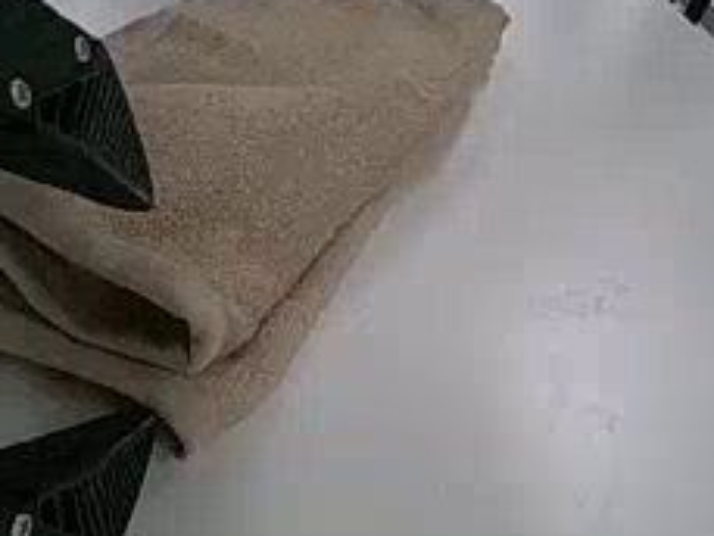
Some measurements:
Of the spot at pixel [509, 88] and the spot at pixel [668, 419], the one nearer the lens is the spot at pixel [668, 419].
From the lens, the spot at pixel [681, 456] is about 254 mm away.
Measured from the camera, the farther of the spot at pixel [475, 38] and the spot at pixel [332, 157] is the spot at pixel [475, 38].
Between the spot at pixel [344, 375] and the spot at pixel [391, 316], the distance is 39 mm.
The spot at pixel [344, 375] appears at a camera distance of 244 mm.
